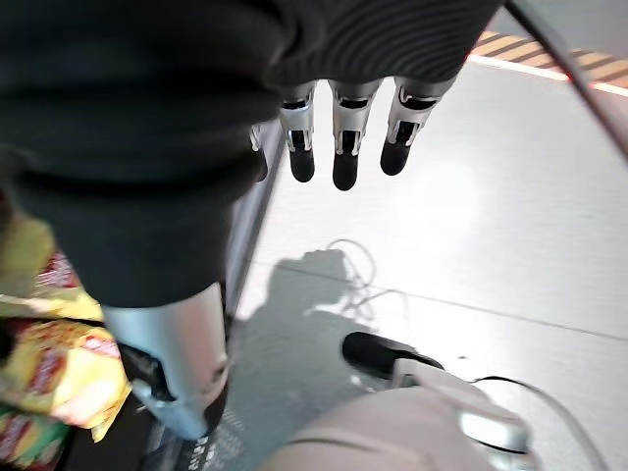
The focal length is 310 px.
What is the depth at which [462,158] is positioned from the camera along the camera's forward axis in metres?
0.68

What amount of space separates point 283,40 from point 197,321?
7.5 centimetres

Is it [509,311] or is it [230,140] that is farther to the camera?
[509,311]

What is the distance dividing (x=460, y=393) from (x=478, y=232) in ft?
1.45

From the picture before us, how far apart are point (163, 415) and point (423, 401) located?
0.721 ft

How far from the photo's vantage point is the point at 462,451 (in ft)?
0.71

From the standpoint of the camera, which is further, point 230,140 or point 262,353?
point 262,353

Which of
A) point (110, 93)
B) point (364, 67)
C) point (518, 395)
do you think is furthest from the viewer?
point (518, 395)

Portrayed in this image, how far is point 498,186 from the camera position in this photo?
2.156ft

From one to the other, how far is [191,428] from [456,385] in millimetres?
286

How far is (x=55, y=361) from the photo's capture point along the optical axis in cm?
39.8

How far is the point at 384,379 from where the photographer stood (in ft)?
1.89

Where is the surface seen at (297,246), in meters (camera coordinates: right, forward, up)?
(-0.003, 0.656, 0.008)

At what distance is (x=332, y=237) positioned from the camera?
2.152ft

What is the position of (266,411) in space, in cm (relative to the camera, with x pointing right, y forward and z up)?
(-6.2, 58.3, -30.3)

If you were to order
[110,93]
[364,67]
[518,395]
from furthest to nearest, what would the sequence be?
1. [518,395]
2. [364,67]
3. [110,93]

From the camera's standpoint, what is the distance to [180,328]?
0.297 feet

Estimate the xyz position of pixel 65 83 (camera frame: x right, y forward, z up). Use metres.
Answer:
(-0.034, 0.044, 0.024)

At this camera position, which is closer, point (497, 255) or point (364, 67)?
point (364, 67)

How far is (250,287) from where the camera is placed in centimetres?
63.9

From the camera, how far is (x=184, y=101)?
1.93 inches

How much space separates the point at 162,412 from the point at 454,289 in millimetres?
609

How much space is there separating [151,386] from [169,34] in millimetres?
100
